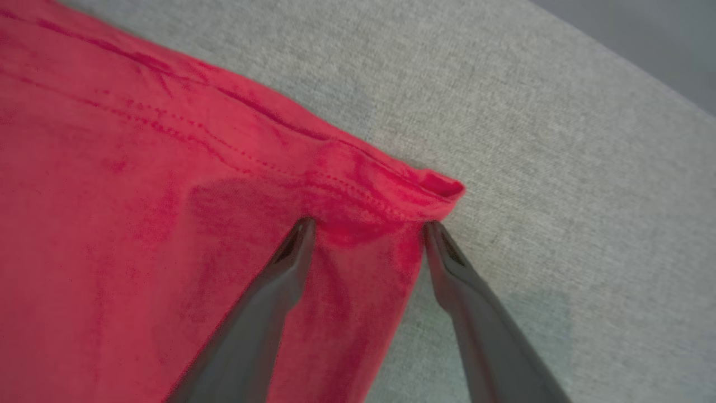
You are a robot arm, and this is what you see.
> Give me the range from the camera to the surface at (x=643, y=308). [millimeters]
110 mm
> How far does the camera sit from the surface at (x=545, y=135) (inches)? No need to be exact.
4 in
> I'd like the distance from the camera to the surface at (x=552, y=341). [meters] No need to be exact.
0.11 m
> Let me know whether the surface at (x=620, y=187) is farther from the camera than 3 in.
Yes
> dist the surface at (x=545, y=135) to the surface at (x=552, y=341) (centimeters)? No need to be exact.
8 cm
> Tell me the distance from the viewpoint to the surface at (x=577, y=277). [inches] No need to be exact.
4 in
